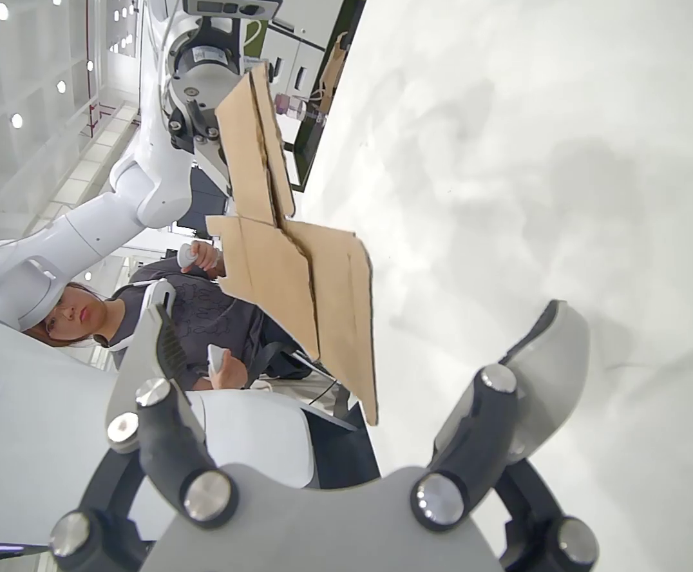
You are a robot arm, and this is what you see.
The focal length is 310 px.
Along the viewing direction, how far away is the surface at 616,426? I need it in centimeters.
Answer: 17.2 centimeters
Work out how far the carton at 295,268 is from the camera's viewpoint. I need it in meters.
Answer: 0.158 meters
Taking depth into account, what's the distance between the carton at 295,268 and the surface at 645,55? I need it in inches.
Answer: 9.6 inches
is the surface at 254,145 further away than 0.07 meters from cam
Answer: yes
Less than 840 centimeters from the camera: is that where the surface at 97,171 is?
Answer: yes
